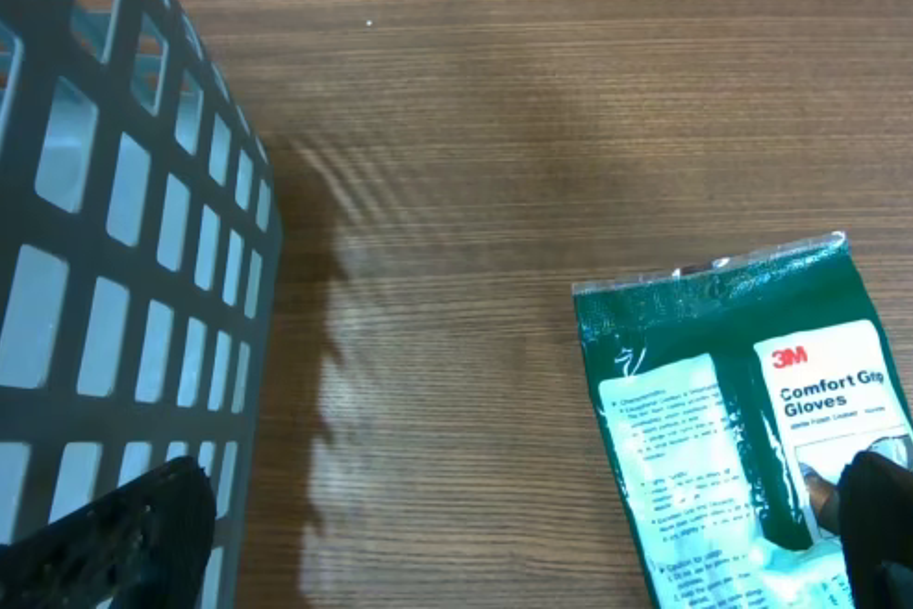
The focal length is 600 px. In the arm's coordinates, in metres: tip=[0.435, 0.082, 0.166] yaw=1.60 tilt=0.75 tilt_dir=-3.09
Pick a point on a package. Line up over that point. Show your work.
Package: pixel (745, 384)
Spot straight below the gripper: (533, 469)
Error right in the image ≈ 0.091 m
Error up in the image ≈ 0.036 m
Image right, in the arm's axes = (cos(yaw), sin(yaw)) = (cos(1.60), sin(1.60)) = (-0.029, 1.000)
Image up, in the arm's axes = (-sin(yaw), cos(yaw)) = (-1.000, -0.029)
Move = error right × image right + error up × image up = 0.091 × (-0.029, 1.000) + 0.036 × (-1.000, -0.029) = (-0.039, 0.090) m
New position = tip + move = (0.435, 0.082) + (-0.039, 0.090) = (0.396, 0.172) m
Length of the move = √((-0.039)² + 0.090²) = 0.098 m
Lined up before moving (within 0.02 m)? 0.098 ≥ 0.02, so no
